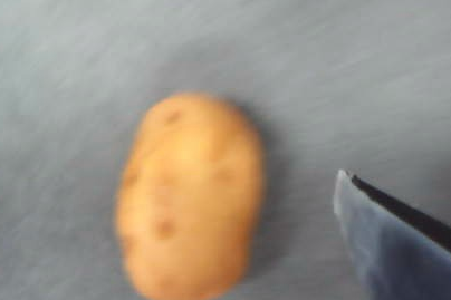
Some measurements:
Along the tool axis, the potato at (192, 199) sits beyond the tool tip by 6 centimeters.
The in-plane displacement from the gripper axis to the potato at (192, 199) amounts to 1 centimeter right and 4 centimeters down.
